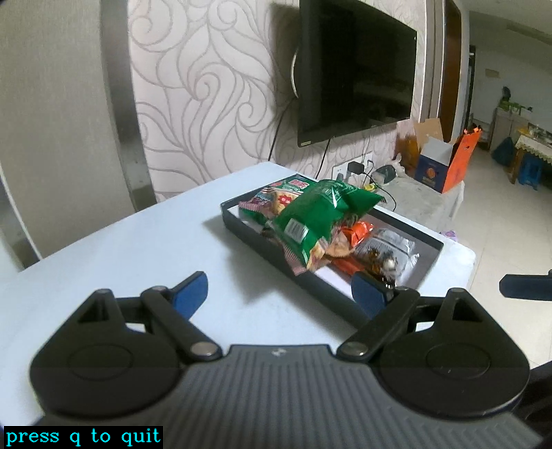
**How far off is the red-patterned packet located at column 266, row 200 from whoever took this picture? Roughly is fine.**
16 inches

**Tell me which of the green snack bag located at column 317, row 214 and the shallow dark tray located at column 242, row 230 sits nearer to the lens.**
The green snack bag

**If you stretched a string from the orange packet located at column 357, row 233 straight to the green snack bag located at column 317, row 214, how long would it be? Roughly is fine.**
4 inches

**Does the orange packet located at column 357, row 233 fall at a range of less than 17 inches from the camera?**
Yep

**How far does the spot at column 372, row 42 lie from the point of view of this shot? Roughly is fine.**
31 inches

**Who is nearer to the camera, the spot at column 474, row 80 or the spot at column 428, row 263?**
The spot at column 428, row 263

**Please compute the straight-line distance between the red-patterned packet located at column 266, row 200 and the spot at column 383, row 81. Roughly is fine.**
36 inches

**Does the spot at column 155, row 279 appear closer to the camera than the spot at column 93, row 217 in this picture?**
Yep

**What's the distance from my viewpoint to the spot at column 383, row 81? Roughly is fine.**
37 inches

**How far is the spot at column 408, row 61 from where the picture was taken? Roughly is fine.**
40 inches

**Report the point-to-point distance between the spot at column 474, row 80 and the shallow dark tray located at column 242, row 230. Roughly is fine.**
213 inches

